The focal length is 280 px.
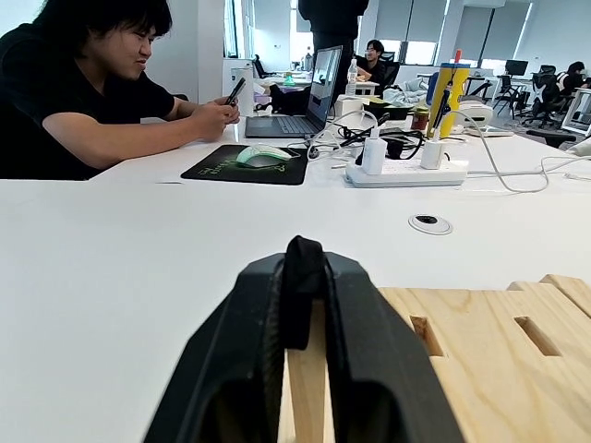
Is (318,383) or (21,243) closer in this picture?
(318,383)

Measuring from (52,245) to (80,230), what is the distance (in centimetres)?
3.7

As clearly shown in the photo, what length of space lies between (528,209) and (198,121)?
754mm

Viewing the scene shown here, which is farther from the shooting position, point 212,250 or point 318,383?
point 212,250

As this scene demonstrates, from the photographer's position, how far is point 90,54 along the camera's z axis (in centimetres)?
72.4

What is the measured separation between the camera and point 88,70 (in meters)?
0.749

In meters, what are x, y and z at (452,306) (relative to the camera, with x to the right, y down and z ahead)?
(0.122, 0.053, 0.228)

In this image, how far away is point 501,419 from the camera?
154mm

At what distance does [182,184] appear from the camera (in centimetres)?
50.3

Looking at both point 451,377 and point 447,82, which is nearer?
point 451,377

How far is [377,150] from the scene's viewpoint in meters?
0.495

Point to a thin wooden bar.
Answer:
(307, 396)

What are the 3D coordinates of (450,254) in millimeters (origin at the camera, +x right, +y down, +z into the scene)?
(178, 14, 335)

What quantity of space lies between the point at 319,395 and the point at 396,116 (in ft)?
4.218

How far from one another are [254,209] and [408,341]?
0.382 meters

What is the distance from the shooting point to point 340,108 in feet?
4.061

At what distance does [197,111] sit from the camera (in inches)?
29.66

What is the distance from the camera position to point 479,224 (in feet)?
1.321
